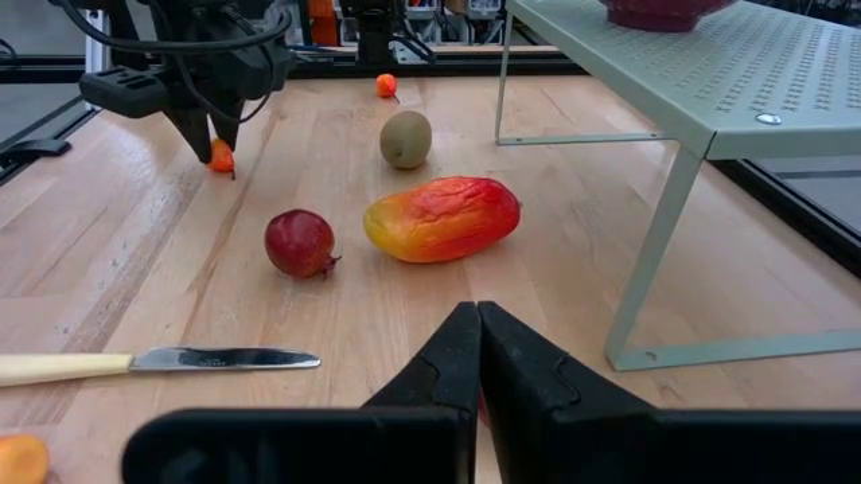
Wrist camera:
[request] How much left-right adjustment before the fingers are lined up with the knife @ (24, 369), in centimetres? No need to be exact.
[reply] left 24 cm
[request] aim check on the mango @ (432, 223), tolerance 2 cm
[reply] no
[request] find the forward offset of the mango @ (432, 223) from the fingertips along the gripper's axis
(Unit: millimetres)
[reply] 203 mm
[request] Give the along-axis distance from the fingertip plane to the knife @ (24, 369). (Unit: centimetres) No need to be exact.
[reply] 11 cm
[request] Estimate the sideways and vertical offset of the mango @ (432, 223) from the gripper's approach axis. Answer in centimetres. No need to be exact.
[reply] left 1 cm; down 4 cm
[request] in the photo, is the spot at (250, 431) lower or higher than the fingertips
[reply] lower
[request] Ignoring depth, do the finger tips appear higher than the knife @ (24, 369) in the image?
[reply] yes
